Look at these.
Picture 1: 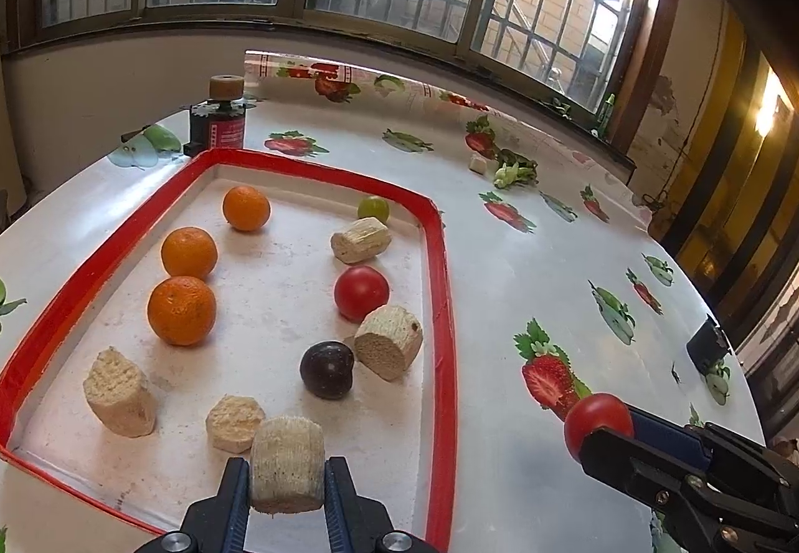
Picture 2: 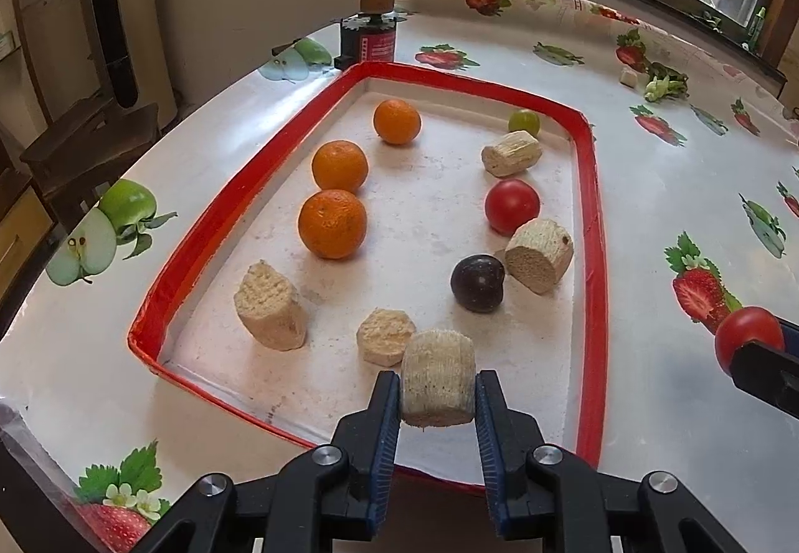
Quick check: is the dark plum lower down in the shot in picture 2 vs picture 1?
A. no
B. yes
A.
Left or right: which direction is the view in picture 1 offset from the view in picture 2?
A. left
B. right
B.
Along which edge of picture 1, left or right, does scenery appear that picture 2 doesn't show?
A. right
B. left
A.
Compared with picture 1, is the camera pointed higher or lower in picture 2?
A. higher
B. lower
B.
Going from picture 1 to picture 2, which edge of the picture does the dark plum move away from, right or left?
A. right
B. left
B.
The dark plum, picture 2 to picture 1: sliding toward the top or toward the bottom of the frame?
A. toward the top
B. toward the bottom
B.
